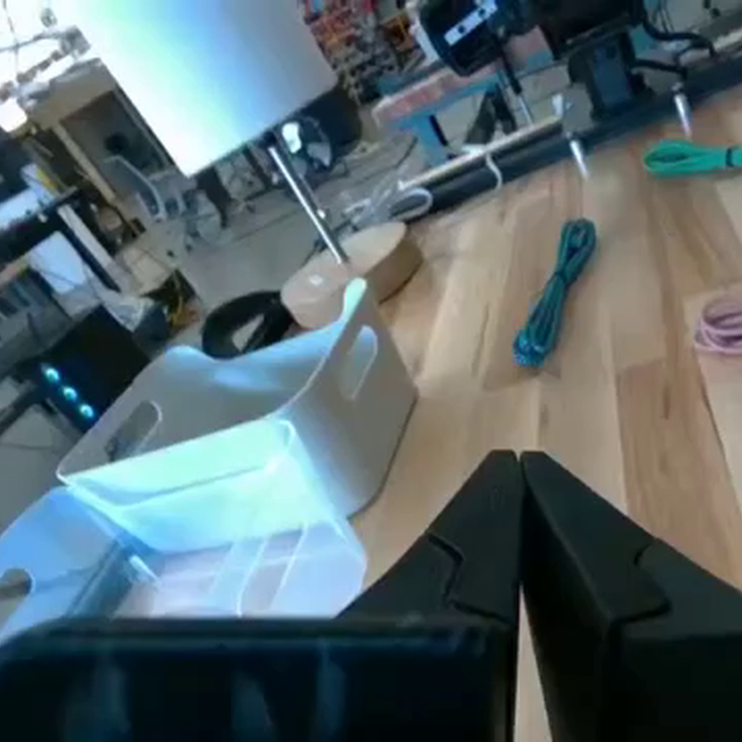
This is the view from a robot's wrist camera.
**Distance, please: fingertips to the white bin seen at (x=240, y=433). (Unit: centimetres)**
25.0

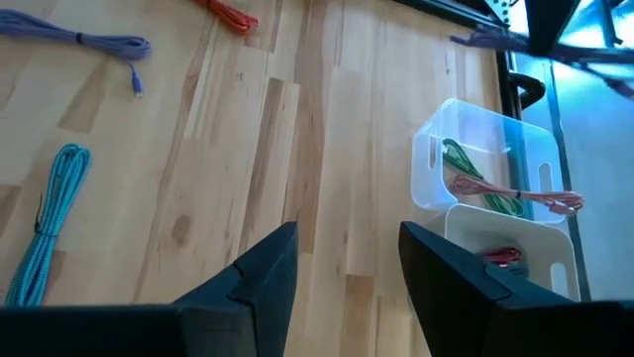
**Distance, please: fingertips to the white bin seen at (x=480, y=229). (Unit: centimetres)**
39.8

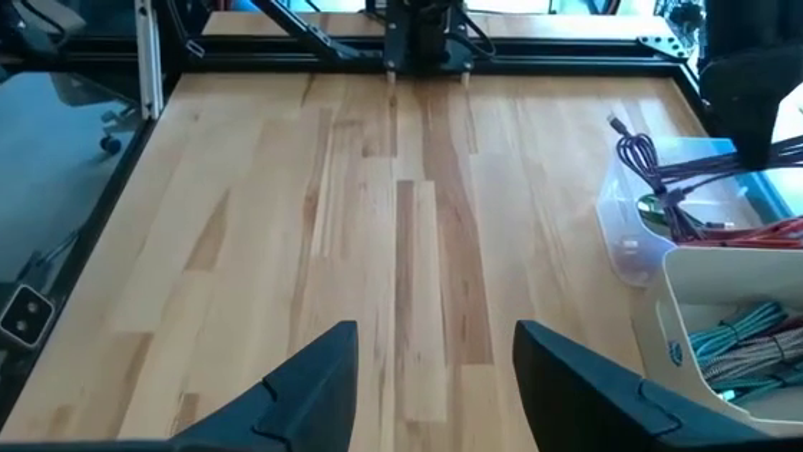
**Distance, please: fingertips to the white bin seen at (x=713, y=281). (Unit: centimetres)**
40.7

